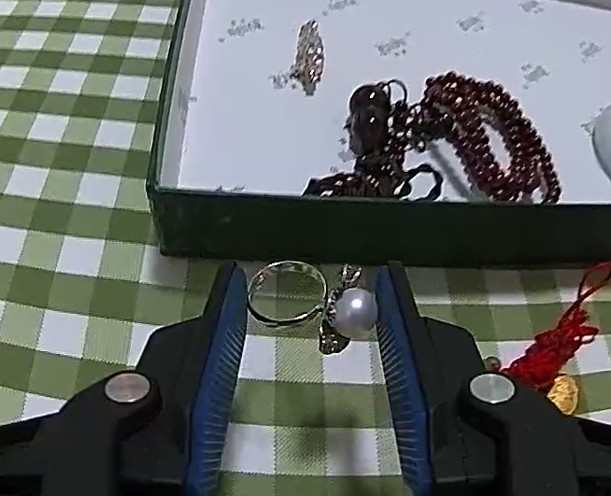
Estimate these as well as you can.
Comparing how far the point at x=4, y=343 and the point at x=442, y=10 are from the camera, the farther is the point at x=442, y=10.
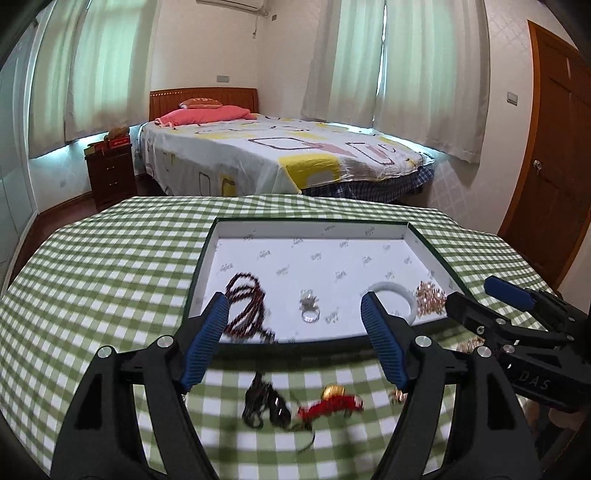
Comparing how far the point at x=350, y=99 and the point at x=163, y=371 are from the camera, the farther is the point at x=350, y=99.
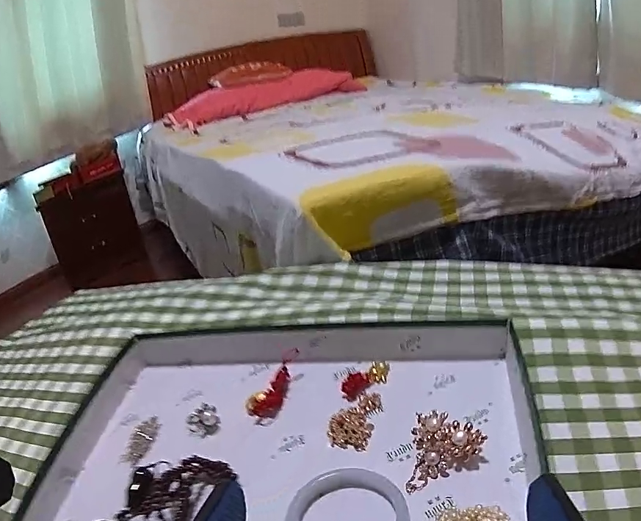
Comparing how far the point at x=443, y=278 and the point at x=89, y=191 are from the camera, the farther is the point at x=89, y=191.
